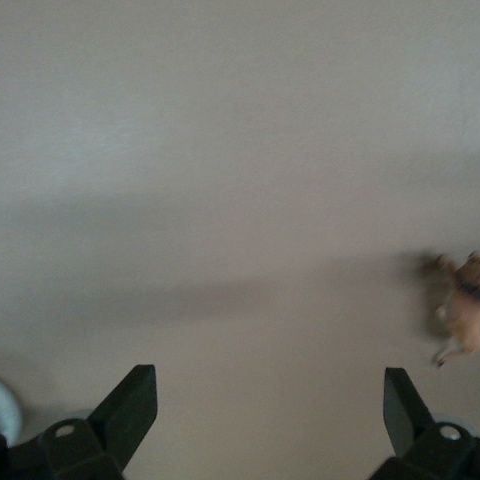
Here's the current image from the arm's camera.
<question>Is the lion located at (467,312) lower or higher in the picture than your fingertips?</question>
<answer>higher</answer>
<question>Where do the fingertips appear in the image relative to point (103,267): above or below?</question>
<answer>below</answer>
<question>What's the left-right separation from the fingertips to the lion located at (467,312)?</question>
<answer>right: 15.2 centimetres</answer>
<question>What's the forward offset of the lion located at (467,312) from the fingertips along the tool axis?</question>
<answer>~15.3 centimetres</answer>
